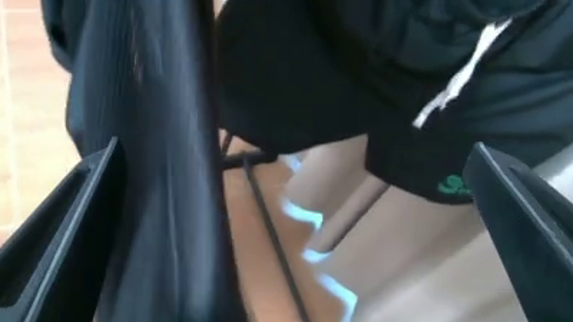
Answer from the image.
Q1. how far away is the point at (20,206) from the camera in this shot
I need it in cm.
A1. 115.9

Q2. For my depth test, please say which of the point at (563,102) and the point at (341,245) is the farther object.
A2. point at (341,245)

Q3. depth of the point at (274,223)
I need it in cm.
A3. 138.8

